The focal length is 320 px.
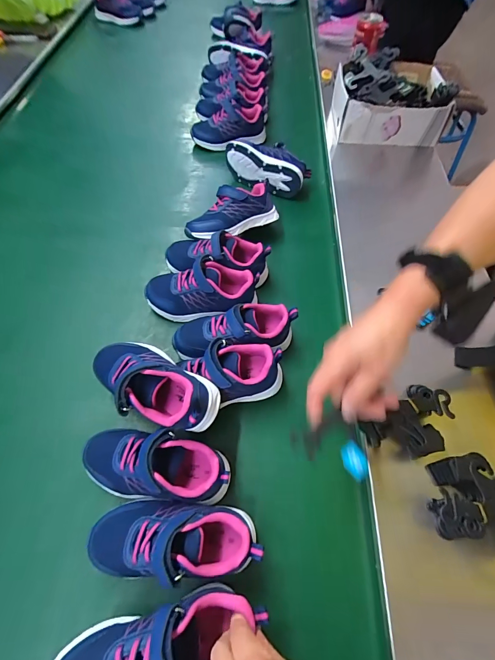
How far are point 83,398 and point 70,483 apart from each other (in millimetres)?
114

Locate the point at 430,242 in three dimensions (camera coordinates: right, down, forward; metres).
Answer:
(0.171, -0.082, 0.303)

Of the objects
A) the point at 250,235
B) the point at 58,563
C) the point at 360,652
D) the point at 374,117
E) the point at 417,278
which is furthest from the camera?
the point at 374,117

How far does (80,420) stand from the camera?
47.1 centimetres

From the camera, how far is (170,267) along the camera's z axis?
21.33 inches

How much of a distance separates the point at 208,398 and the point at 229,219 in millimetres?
310

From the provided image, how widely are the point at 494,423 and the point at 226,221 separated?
47.3 centimetres

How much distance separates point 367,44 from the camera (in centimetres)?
73.3

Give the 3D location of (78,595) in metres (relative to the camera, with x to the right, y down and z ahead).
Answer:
(-0.195, 0.307, 0.375)

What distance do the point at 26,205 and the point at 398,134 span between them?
2.533 ft

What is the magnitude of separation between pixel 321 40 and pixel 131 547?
4.798ft

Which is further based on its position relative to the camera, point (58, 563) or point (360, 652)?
point (58, 563)

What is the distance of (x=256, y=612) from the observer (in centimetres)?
29.2

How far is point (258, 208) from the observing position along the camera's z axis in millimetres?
557

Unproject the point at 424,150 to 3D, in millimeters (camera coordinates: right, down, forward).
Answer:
(410, -416, 752)

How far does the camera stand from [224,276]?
502 mm

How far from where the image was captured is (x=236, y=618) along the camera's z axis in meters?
0.286

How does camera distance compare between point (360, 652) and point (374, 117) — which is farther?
point (374, 117)

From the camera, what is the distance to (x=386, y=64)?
71.8cm

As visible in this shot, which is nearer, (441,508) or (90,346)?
(441,508)

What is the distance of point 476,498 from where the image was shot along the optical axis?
357 mm

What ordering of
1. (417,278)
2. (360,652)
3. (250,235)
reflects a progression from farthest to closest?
(250,235) > (360,652) > (417,278)

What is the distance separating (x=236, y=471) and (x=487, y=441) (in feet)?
1.047
